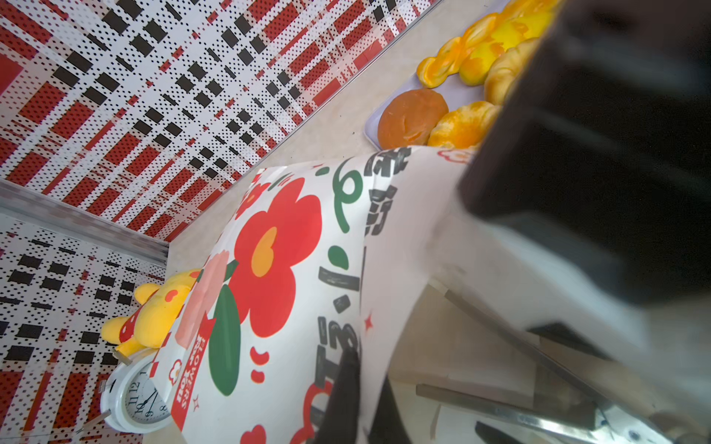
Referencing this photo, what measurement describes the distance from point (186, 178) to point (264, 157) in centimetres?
16.7

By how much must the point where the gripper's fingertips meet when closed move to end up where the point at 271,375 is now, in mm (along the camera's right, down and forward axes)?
(-42, 19, 25)

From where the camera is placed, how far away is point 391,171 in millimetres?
123

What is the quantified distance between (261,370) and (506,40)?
0.388m

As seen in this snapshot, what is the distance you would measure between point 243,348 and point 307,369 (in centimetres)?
4.8

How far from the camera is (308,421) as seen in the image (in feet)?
0.341

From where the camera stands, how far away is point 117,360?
0.427 m

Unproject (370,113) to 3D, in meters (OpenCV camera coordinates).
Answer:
(0.016, -0.167, 0.421)

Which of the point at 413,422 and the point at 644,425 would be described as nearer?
the point at 644,425

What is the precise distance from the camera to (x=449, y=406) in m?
0.199

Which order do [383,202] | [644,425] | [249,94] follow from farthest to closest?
[249,94] → [644,425] → [383,202]

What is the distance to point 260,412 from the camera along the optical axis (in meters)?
0.115

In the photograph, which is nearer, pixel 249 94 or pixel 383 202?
pixel 383 202

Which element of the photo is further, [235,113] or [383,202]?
[235,113]

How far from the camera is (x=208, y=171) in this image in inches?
21.71

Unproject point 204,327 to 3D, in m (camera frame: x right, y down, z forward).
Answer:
(-0.106, 0.069, 0.169)

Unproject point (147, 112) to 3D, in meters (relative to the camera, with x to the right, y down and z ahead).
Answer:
(-0.379, -0.179, 0.443)

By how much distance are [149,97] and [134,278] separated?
0.350 meters

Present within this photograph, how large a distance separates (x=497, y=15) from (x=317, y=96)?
35.7cm

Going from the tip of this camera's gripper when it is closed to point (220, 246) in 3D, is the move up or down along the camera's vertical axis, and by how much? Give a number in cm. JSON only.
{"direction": "up", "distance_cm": 3.1}

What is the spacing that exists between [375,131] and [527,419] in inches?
13.58

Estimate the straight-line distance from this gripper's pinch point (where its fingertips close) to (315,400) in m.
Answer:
0.029

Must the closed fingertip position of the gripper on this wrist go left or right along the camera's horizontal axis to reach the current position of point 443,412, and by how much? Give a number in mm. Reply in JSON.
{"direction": "right", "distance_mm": 67}

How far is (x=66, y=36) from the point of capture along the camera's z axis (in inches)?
13.80

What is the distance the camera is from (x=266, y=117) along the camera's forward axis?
1.760 feet

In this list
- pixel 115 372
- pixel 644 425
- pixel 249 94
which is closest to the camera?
pixel 644 425

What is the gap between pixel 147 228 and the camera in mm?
565
